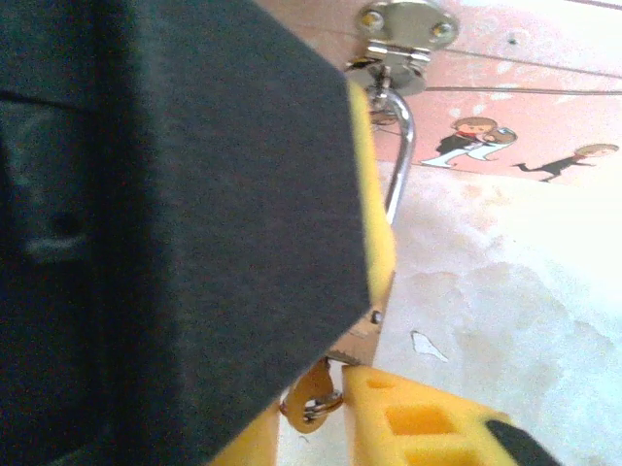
Input: how far away is pixel [425, 330] from pixel [364, 416]
Measure in cm.
Output: It's about 8.8 cm.
Input: how far away is pixel [386, 344] from pixel [558, 257]
Measure in cm.
Output: It's about 8.4 cm.
Input: how far away is pixel [1, 380] from pixel [606, 170]
Measure in cm.
Output: It's about 18.7 cm.
Input: What's the range from the camera to pixel [558, 257] (cm)?
Output: It's about 16.0 cm away.
Input: Is pixel [386, 344] located more distant from the camera compared to pixel [1, 380]? Write 1 for yes and 0 for no.
Output: 1
Input: Tell me the distance from the viewpoint to pixel [544, 362]. Measure in cm.
Output: It's roughly 14.9 cm from the lens.
Input: What's the depth to pixel [364, 416] (cm)?
Output: Looks like 6.6 cm.
